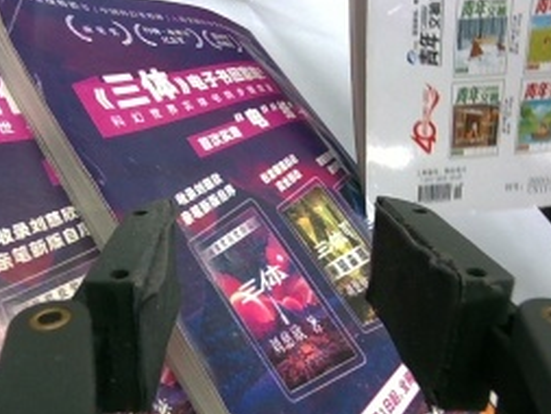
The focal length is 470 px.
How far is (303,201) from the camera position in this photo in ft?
0.654

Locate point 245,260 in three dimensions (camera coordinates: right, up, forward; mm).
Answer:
(-11, -18, 158)

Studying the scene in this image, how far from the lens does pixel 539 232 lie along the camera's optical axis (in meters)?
0.462

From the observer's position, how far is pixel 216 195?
0.554 ft

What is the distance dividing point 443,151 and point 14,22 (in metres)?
0.194

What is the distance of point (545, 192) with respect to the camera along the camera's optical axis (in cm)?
24.8

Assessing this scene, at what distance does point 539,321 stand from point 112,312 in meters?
0.061

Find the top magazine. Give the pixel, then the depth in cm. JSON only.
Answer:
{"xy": [212, 181], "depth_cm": 17.1}

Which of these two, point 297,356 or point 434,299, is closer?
point 434,299

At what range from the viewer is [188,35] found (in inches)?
8.74

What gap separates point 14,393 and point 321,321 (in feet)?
0.396

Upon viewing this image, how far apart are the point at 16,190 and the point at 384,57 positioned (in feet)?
0.560

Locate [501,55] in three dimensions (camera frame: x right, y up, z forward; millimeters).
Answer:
(106, 71, 229)

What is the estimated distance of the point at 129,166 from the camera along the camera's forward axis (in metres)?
0.149

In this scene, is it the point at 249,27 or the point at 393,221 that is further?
the point at 249,27

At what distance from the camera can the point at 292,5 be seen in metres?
0.414

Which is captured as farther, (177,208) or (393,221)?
(177,208)

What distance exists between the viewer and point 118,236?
0.274ft

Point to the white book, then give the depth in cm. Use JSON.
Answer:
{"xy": [541, 70], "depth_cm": 23.3}
